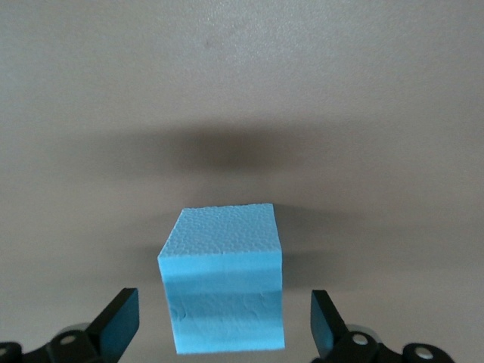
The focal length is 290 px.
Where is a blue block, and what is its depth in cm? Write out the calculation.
Location: (221, 256)
Edge pixels: (164, 282), (281, 275)
Span in the image = √((281 − 164)² + (282 − 275)²) = 117 px
Real span ≈ 5.6 cm
Distance from the camera = focal length × real span / span in the image = 290 × 5.6 / 117 = 13.9 cm
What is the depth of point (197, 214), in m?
0.181
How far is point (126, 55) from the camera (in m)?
0.161
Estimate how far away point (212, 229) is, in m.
0.160
